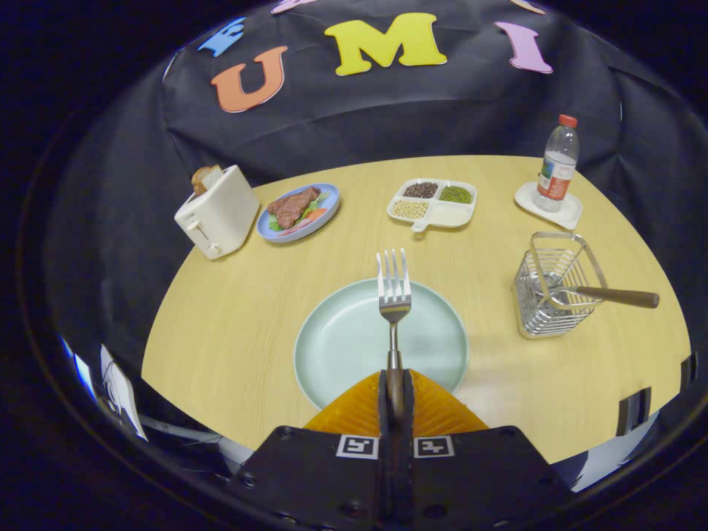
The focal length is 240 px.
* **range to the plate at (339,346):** 10.5 inches
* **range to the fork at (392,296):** 6.4 inches
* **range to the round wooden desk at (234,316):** 14.5 inches
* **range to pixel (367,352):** 10.0 inches
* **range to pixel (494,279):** 10.7 inches
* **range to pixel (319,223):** 17.3 inches
